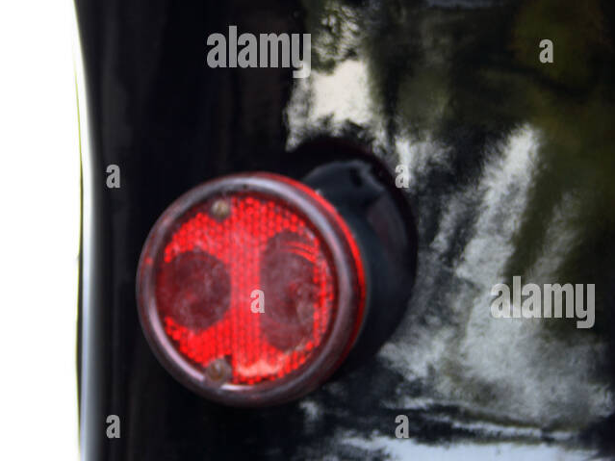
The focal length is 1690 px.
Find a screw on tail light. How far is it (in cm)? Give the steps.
Pixel: (260, 286)
Opposite edges: (140, 320), (403, 243)
Apparent span = sqrt((403 - 140)**2 + (320 - 243)**2) = 274 px
Actual span ~ 10.0 cm
Distance = focal length * actual span / apparent span = 1690 * 10.0 / 274 = 61.7 cm
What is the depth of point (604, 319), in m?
0.627
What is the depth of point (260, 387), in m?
0.613
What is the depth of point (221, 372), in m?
0.615
